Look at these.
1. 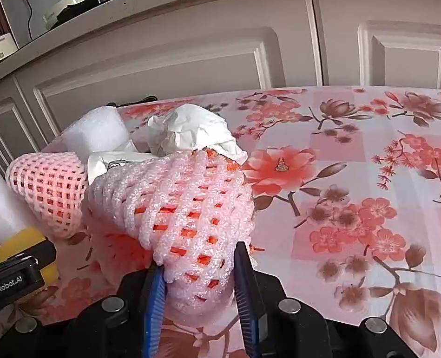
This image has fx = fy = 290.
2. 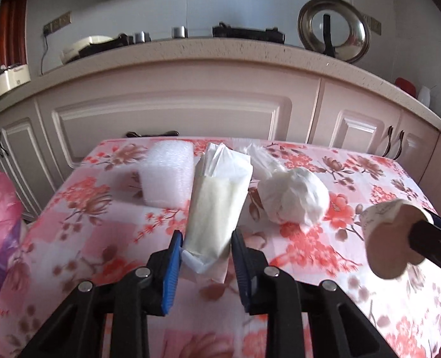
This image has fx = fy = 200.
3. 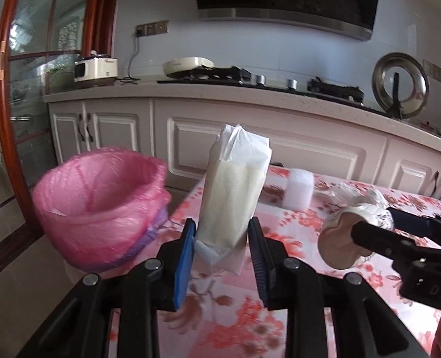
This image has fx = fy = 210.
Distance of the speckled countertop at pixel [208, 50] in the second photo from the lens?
The speckled countertop at pixel [208, 50] in the second photo sits about 29.5 cm away.
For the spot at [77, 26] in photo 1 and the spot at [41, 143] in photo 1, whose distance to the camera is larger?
The spot at [41, 143] in photo 1 is further away.
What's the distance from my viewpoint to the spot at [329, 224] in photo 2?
Estimated at 22.2 cm.
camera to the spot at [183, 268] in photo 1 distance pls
The depth is 10.5 cm.
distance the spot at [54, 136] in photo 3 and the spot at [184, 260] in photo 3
Somewhere around 125.5 cm.
